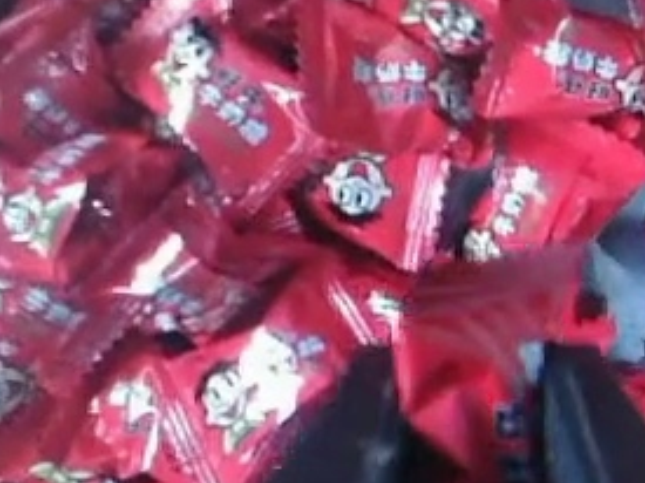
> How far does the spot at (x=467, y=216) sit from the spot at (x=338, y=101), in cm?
3.9 cm
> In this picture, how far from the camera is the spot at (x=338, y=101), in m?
0.199 m
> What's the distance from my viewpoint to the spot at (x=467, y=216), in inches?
8.7 in
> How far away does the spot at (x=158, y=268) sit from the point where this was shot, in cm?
20.4 cm
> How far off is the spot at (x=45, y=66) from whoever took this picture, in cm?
21.6 cm
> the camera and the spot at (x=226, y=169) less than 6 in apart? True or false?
false
